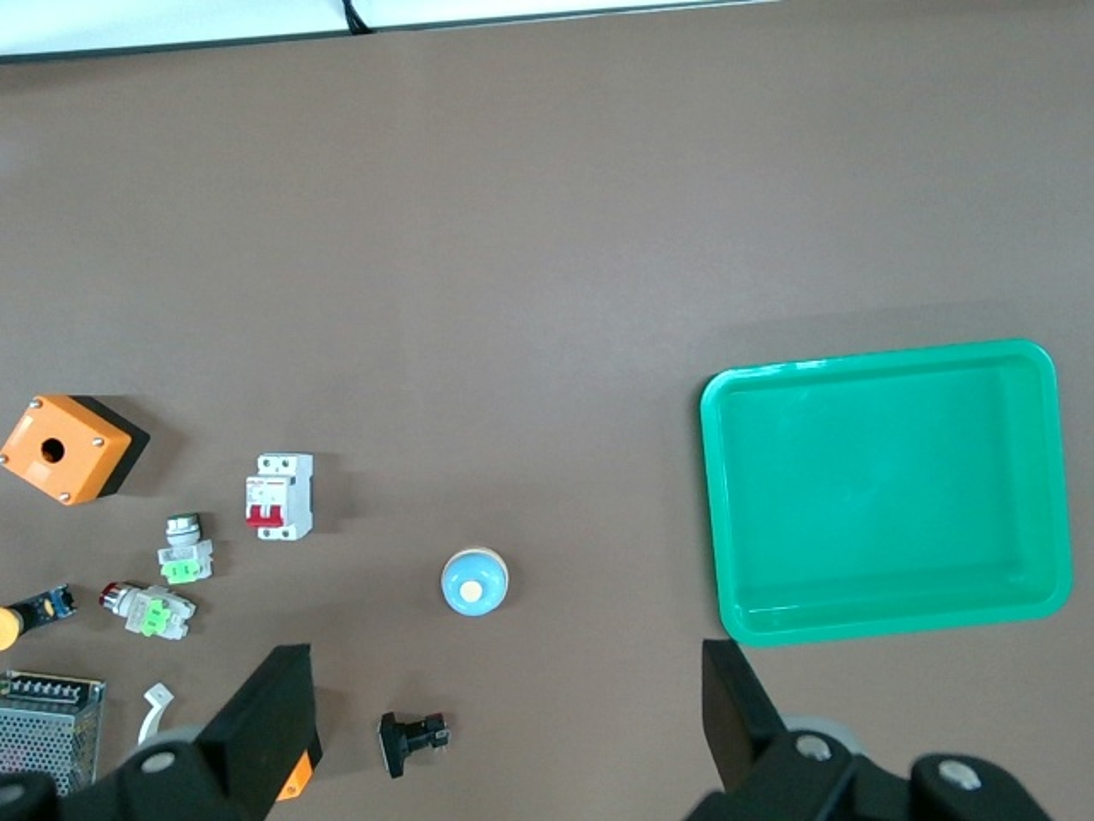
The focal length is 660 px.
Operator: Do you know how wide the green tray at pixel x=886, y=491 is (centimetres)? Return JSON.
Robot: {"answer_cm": 33}
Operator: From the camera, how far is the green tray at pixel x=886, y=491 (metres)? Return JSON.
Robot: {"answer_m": 0.64}
